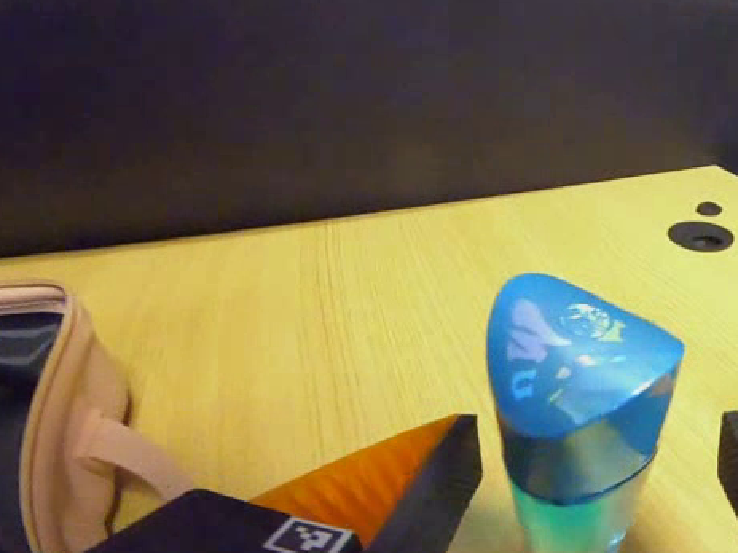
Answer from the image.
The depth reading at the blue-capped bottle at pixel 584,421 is 7 cm.
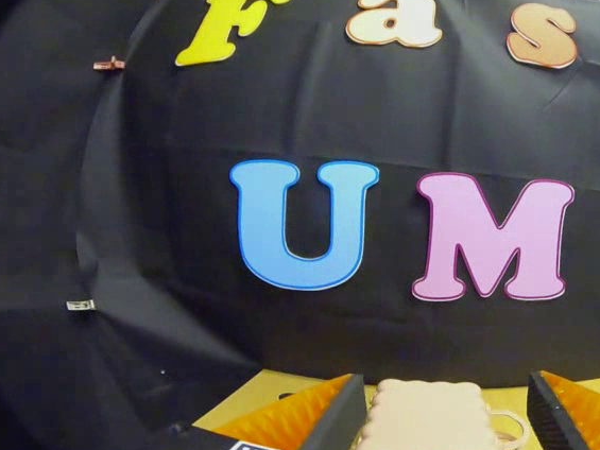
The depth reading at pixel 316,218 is 73 cm.
